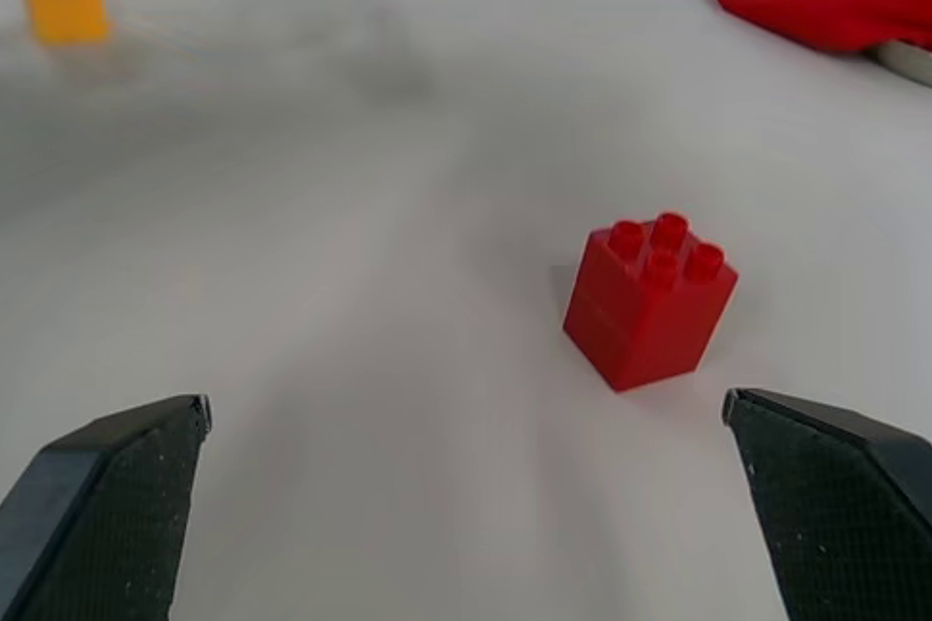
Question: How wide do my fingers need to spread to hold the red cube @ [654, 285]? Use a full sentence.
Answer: The red cube @ [654, 285] is roughly 4.1 cm across.

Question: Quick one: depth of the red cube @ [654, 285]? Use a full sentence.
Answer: Measured from the camera, the red cube @ [654, 285] is 19.6 cm away.

